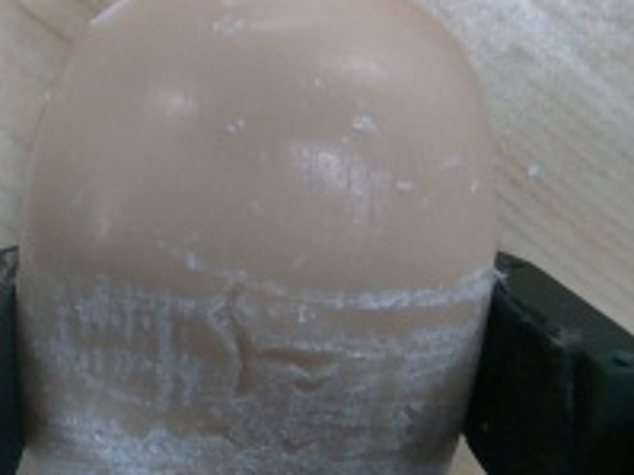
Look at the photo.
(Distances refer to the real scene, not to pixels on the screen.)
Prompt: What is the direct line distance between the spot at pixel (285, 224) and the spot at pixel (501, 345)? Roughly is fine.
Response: Straight line: 3 centimeters.

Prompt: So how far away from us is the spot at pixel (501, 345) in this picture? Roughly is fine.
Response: The spot at pixel (501, 345) sits about 9 centimeters away.

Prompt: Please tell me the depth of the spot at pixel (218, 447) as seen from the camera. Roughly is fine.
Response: Roughly 8 centimeters.

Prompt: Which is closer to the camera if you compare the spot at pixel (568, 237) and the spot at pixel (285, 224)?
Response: The spot at pixel (285, 224) is closer to the camera.

